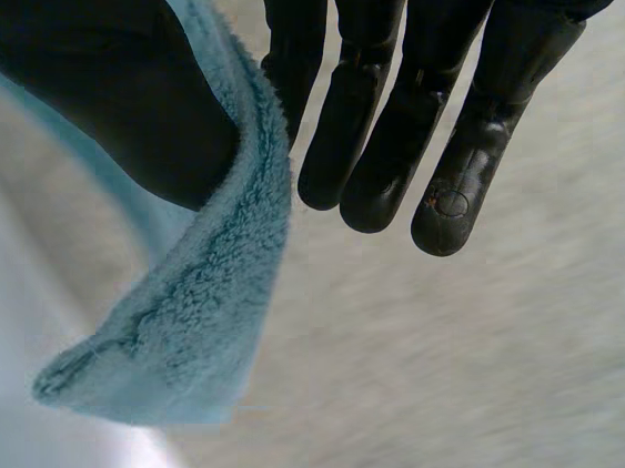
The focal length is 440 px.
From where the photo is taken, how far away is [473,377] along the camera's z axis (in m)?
0.580

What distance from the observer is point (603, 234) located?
583 mm

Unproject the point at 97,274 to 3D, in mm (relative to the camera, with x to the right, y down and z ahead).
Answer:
(-292, 55, 584)

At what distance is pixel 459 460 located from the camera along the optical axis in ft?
1.892

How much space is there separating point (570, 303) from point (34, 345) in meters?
0.659

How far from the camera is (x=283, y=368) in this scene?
22.86 inches

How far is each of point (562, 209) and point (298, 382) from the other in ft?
1.380

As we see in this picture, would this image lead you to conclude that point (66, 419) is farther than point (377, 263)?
No

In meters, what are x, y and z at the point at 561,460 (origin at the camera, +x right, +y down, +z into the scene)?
(0.331, 0.303, 0.577)

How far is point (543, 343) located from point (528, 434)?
0.404 ft

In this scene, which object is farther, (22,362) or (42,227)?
(42,227)

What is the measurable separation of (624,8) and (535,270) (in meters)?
0.369

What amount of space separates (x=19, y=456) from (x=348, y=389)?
0.369m

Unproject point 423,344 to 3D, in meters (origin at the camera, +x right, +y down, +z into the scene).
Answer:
(0.147, 0.147, 0.581)

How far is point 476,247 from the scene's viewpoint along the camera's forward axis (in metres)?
0.584

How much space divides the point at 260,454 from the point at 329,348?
0.558 ft

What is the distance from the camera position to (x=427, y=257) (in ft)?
1.915

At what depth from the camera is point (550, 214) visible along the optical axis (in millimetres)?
584

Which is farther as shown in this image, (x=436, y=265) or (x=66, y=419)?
(x=436, y=265)

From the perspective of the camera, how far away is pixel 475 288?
583 mm

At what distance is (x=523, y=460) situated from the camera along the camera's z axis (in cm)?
57.7
